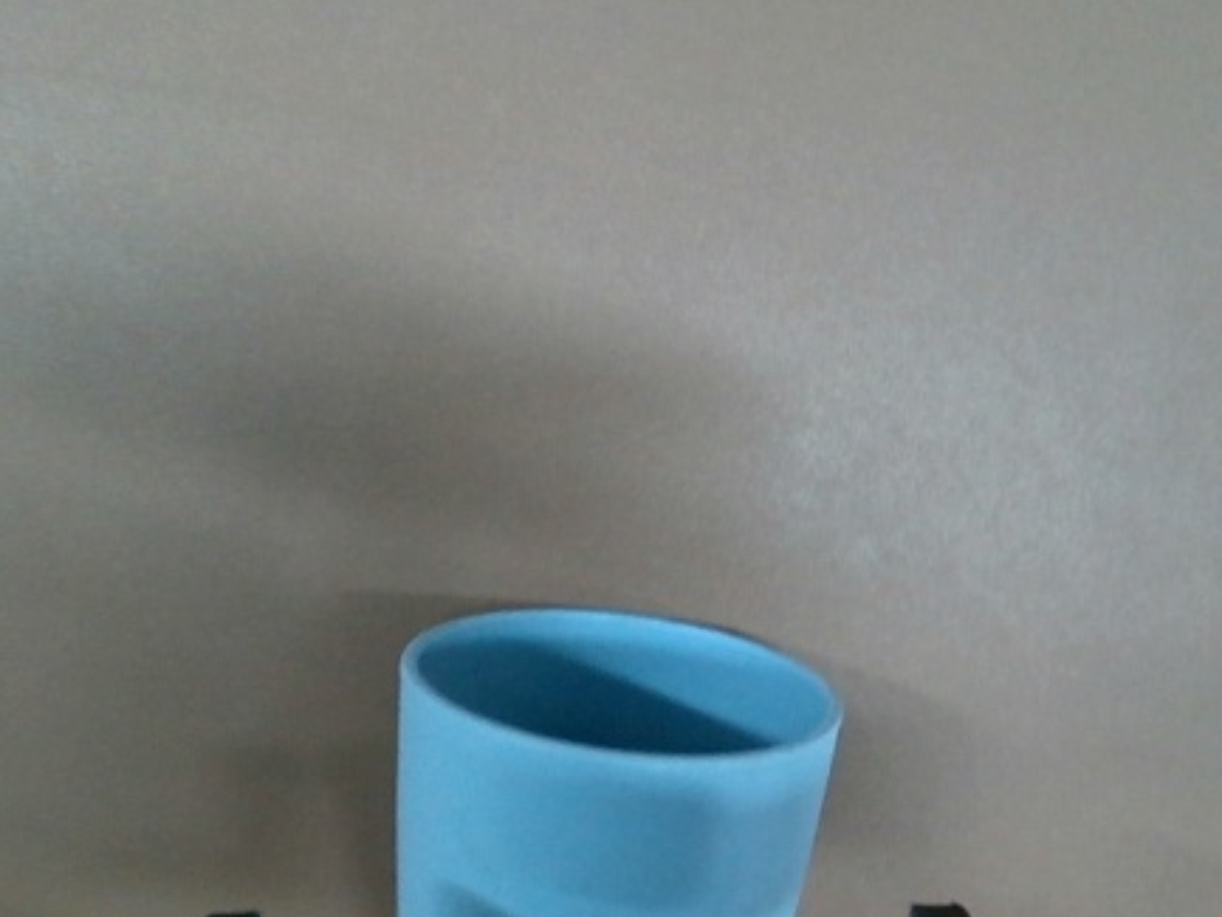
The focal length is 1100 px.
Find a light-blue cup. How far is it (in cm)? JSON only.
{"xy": [613, 774], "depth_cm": 16.5}
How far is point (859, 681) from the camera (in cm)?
23.2
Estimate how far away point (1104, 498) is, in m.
0.227
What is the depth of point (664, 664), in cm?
22.9
